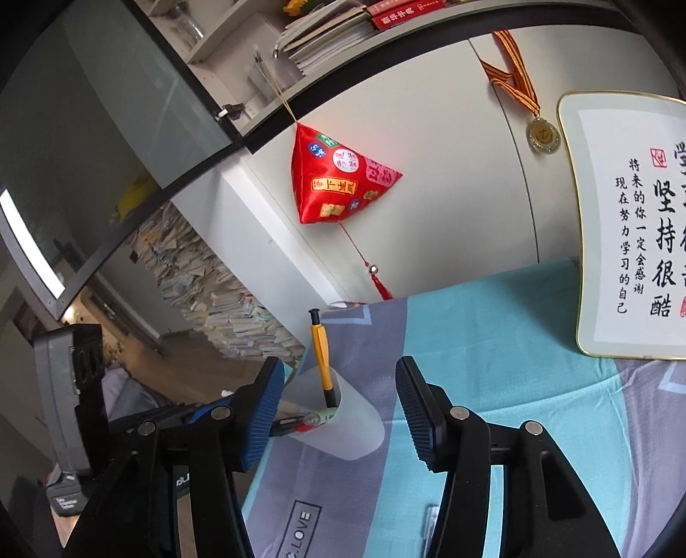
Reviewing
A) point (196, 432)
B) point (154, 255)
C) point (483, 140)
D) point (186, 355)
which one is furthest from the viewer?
point (186, 355)

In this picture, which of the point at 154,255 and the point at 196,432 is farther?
the point at 154,255

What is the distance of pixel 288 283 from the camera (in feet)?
2.29

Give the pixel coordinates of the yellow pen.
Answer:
[320,363]

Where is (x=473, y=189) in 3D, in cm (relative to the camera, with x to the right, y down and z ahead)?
(25.0, -19.5, 42.6)

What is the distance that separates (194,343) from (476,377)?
2499 mm

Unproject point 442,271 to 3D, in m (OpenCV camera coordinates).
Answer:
(0.239, -0.053, 0.590)

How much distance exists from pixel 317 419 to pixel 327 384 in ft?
0.15

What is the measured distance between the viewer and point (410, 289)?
66.6cm

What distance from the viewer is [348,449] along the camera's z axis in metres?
0.23

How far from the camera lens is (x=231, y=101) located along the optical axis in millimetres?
478

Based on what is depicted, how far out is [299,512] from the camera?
0.22 meters

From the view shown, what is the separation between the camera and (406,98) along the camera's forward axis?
0.34m

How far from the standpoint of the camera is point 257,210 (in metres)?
0.56

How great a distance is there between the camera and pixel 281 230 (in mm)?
614

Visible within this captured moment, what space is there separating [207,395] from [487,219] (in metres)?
1.75

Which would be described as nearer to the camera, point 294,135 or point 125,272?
point 294,135

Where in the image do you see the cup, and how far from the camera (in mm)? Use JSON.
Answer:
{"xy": [356, 425], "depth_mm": 221}

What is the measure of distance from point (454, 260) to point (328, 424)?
19.02 inches
